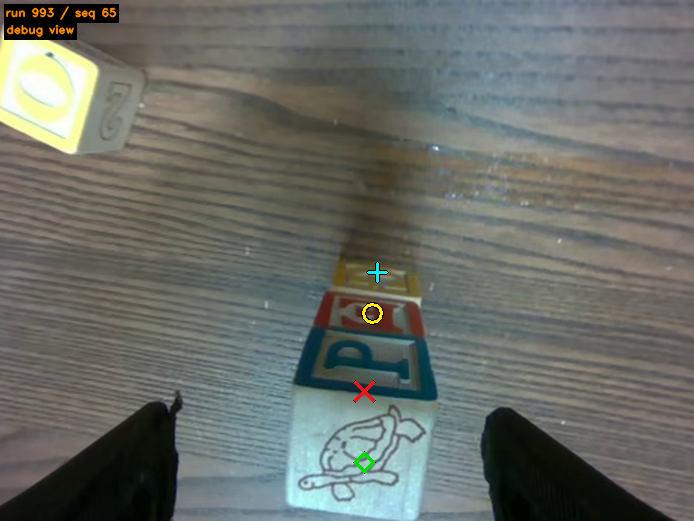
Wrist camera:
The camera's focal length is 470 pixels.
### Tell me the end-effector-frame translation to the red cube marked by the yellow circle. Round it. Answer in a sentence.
You'd move 1 cm to the right, 0 cm up and 4 cm forward.

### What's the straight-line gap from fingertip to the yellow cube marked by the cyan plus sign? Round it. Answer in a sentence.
The fingertips are 8 cm from the yellow cube marked by the cyan plus sign.

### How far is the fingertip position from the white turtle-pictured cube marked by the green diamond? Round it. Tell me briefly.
My estimate: 1 cm.

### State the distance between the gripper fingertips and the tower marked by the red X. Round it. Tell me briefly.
About 1 cm straight-line.

